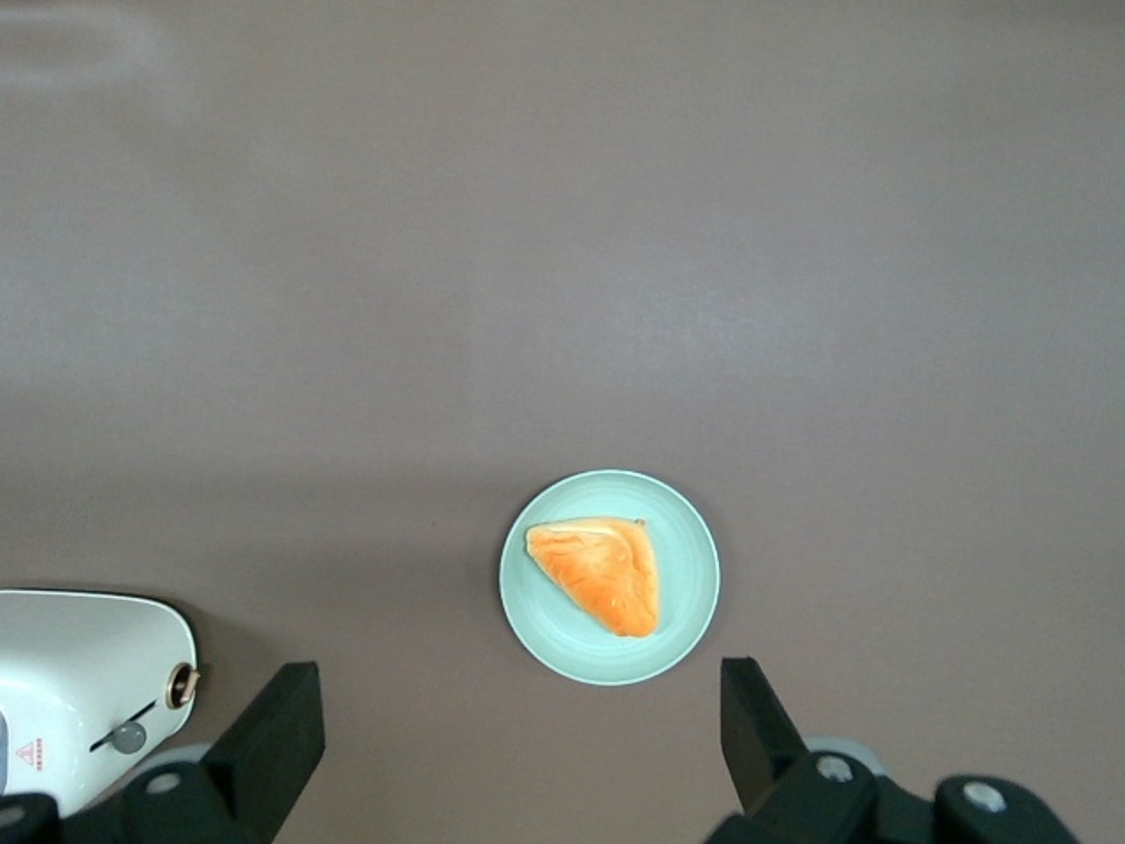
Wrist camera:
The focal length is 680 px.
- Would you mind estimating how wide the plate @ (549,623) is? I need it in inches. A rough figure will do. Say it as you would aloud.
- Eight inches.
- Find the distance between the plate @ (549,623) and the camera. I need it in inches. A rough figure will do. Say it as you would aloud.
- Twenty-five inches.
- Please report the distance between the lens and the toaster @ (99,676). I need it in inches. A rough figure will do. Say it as you would aloud.
- Twenty inches.
